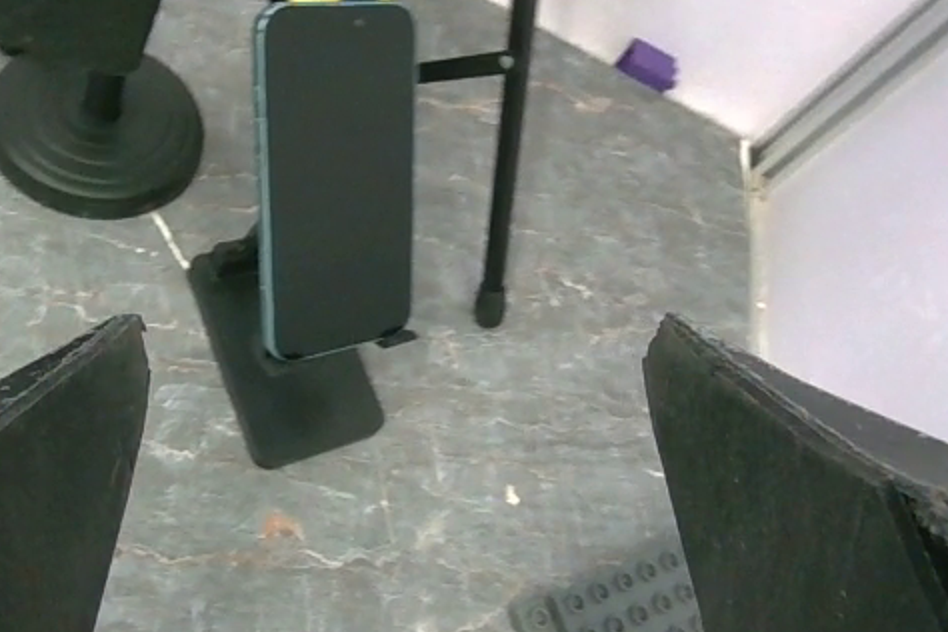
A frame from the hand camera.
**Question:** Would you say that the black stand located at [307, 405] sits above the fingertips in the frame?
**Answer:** no

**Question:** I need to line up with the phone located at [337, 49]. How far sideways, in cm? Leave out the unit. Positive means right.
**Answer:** -2.5

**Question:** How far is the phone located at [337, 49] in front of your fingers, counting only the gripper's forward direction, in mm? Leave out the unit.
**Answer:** 183

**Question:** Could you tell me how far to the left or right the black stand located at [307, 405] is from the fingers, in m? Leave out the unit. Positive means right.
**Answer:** -0.047

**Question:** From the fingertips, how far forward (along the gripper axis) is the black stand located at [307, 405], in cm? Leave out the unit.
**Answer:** 12.1

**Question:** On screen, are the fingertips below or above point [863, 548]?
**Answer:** above

